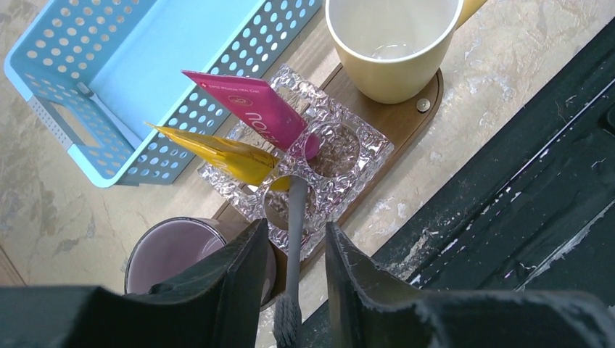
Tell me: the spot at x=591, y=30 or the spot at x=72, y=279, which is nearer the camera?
The spot at x=591, y=30
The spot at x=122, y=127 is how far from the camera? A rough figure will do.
About 38 cm
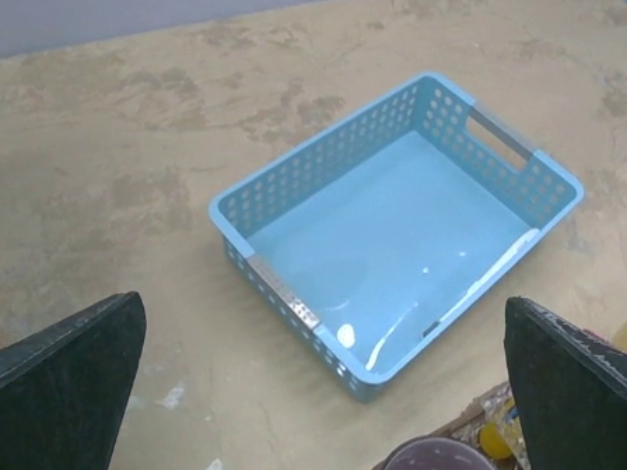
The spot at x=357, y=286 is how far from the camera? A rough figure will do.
About 58 cm
